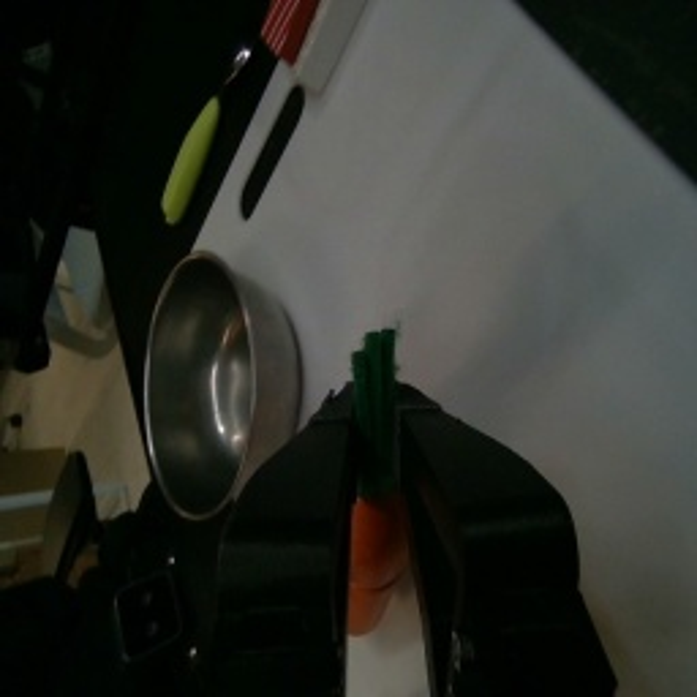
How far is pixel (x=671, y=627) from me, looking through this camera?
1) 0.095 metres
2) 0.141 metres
2
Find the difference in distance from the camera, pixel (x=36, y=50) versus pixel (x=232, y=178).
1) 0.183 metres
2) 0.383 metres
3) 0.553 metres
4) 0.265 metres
4
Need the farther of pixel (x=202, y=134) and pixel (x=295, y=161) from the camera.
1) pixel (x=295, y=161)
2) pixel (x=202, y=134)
2
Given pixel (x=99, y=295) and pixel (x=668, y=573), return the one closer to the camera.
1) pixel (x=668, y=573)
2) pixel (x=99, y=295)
1
